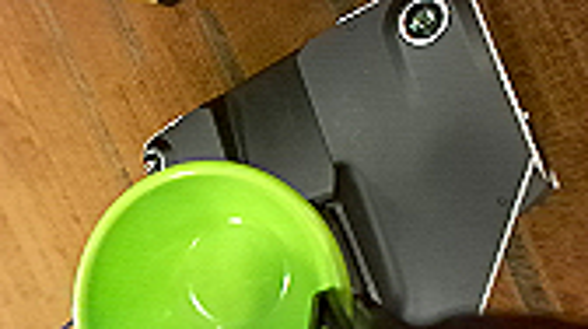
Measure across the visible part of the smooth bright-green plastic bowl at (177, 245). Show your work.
Real span ≈ 11.6 cm
Opposite edges: (85, 245), (337, 245)
Span in the image = 337 - 85 = 252 px
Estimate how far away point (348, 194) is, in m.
0.421
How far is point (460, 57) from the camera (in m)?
0.367
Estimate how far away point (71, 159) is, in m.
1.276
